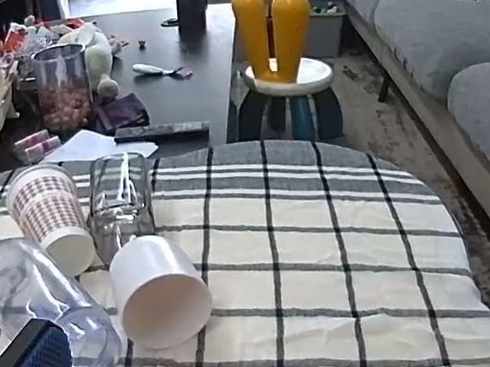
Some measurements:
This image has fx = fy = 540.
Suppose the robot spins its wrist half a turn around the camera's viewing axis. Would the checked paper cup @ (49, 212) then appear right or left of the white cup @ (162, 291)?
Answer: Right
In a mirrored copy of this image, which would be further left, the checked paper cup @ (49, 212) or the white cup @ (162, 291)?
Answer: The white cup
